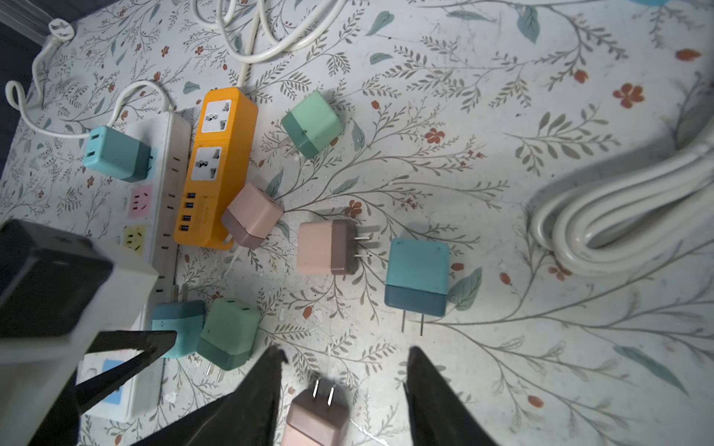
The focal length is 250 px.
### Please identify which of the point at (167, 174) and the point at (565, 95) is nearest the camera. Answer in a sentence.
The nearer one is the point at (565, 95).

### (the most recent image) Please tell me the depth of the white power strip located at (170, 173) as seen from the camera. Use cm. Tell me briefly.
28.6 cm from the camera.

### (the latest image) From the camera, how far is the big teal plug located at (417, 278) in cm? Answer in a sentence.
The camera is 17.2 cm from the big teal plug located at (417, 278).

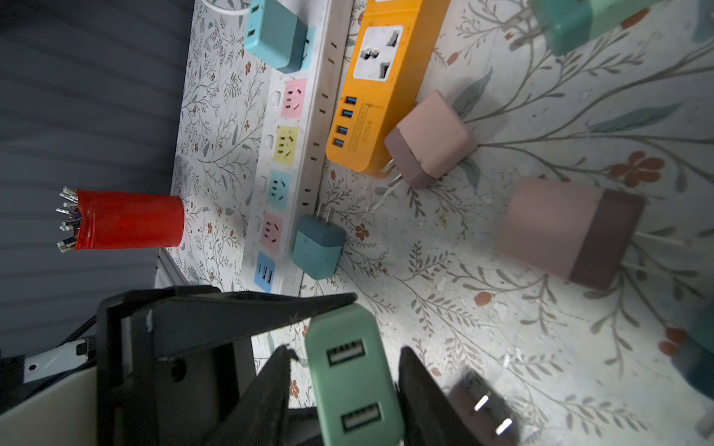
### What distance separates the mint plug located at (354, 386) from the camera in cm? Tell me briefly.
Estimated at 7.9 cm.

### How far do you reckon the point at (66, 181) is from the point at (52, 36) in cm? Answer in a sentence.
That's roughly 23.7 cm.

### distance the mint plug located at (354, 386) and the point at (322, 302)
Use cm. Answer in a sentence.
That's roughly 3.6 cm.

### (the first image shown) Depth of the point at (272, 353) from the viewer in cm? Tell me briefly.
About 9.0 cm from the camera.

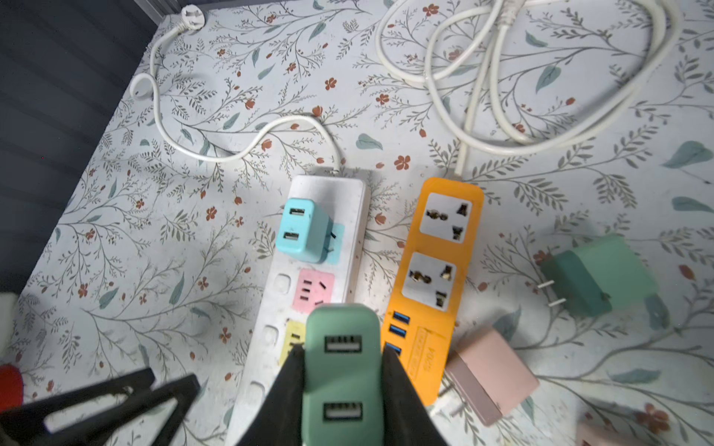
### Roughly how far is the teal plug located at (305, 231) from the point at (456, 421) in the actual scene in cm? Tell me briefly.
Approximately 17.5 cm.

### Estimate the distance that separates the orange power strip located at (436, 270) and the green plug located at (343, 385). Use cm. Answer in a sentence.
That's roughly 13.6 cm.

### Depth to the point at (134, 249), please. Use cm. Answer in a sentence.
The camera is 33.0 cm from the point at (134, 249).

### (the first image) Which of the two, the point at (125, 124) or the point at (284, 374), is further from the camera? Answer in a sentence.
The more distant is the point at (125, 124).

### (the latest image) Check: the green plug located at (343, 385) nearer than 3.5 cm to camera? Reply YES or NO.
NO.

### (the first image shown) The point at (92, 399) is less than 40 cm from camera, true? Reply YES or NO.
YES.

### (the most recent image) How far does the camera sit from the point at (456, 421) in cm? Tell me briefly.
Around 18.9 cm.

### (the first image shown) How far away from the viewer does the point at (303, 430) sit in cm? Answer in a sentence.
It's about 17.7 cm away.

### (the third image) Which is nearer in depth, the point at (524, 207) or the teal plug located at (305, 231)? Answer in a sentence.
The teal plug located at (305, 231) is nearer the lens.

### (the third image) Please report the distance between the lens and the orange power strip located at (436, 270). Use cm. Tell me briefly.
Maybe 19.4 cm.

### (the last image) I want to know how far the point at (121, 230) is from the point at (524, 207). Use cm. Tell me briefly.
Roughly 48.5 cm in a straight line.

